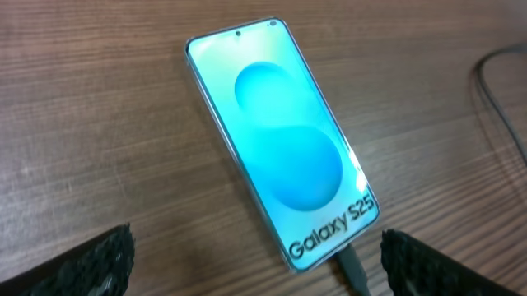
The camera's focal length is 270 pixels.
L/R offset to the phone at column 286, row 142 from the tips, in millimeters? 14 mm right.
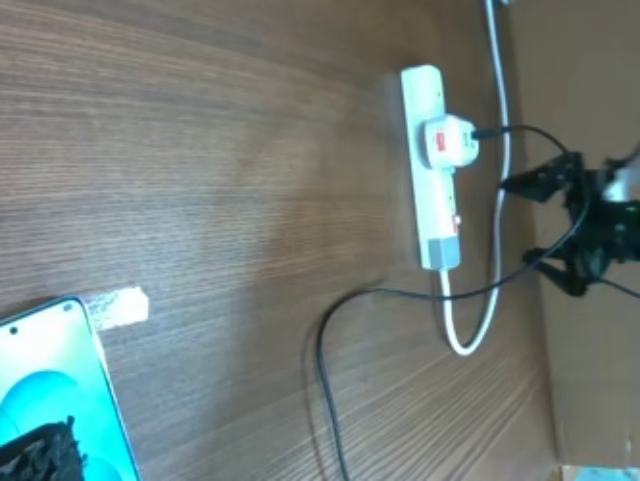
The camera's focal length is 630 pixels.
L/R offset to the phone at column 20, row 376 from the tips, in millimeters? 154 mm left.
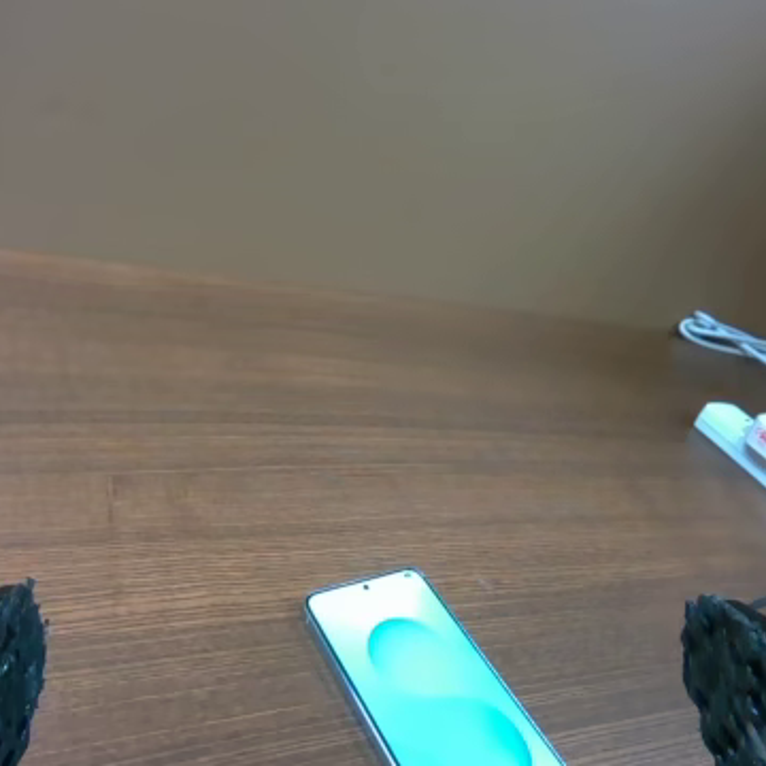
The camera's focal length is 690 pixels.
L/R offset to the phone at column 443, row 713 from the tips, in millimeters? 28 mm right.
